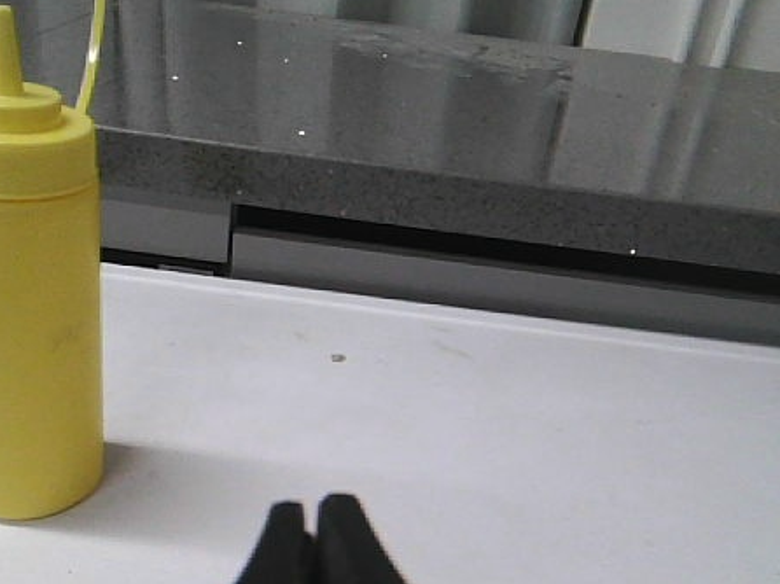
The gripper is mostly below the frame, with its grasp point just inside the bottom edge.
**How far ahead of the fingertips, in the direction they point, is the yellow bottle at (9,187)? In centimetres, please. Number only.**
19.3

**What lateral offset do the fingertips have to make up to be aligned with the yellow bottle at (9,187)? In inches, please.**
4.2 left

